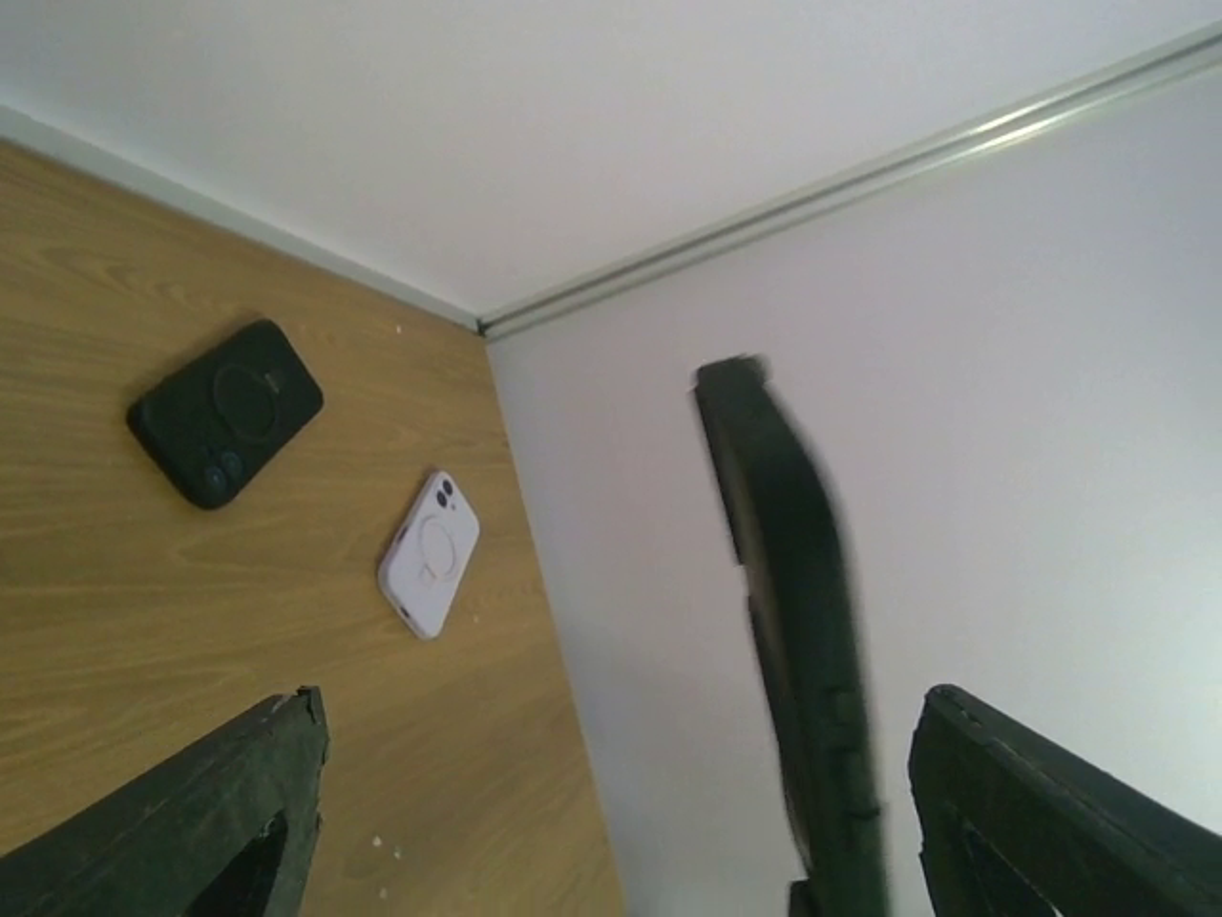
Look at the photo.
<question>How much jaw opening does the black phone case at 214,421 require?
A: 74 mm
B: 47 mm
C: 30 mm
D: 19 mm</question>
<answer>A: 74 mm</answer>
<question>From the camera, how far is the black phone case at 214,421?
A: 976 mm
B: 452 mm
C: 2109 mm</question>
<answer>B: 452 mm</answer>
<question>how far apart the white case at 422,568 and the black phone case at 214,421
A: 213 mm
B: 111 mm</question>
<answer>A: 213 mm</answer>
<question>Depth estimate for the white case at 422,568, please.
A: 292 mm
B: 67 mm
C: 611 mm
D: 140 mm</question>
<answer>C: 611 mm</answer>
